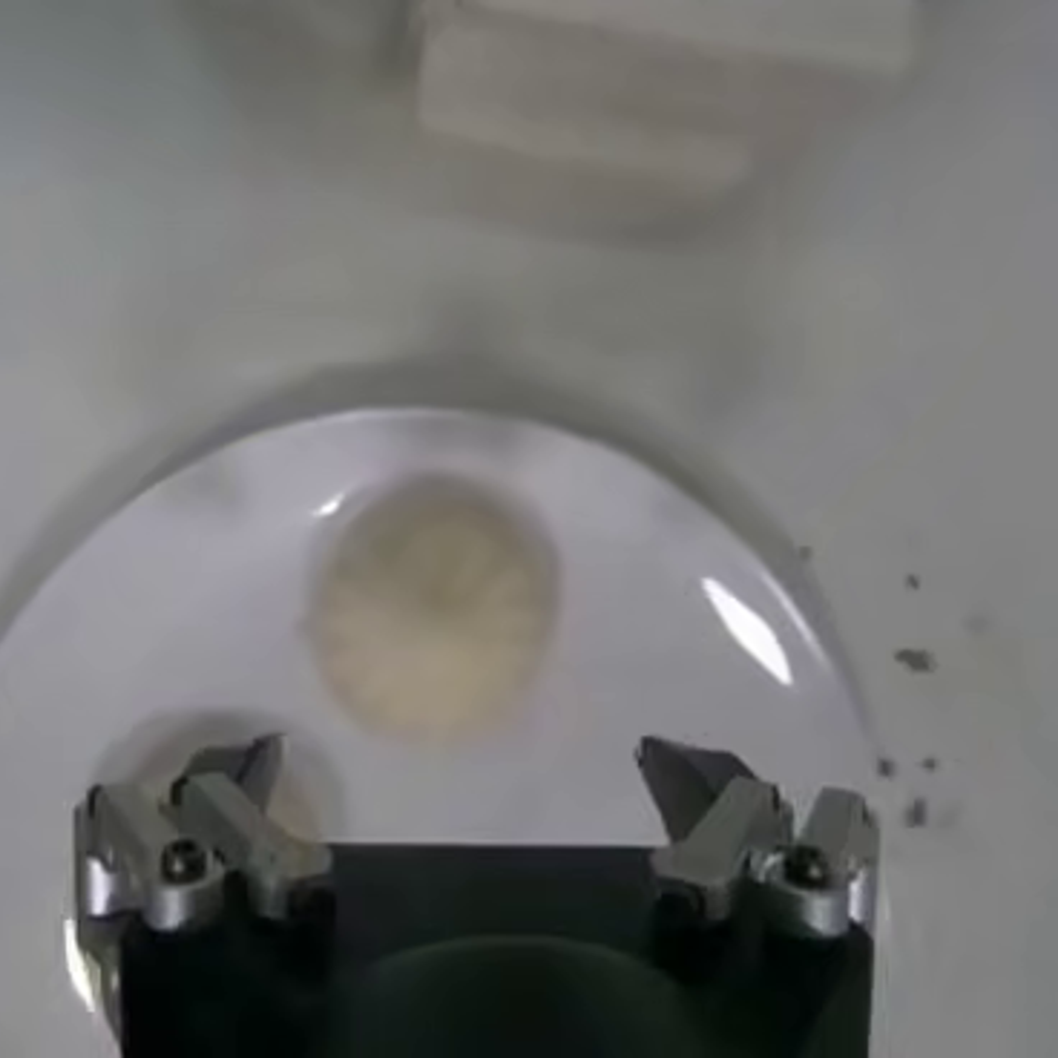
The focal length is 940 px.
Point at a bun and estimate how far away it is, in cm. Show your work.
Location: (432, 610)
Endpoints: (391, 734), (475, 483)
Apparent size = sqrt((475 - 391)^2 + (734 - 483)^2) = 265 px
Physical size: about 8.7 cm
Depth = focal length * physical size / apparent size = 940 * 8.7 / 265 = 30.9 cm
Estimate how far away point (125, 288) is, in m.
0.319
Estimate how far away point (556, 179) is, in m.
0.334
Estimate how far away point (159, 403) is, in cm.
31.7
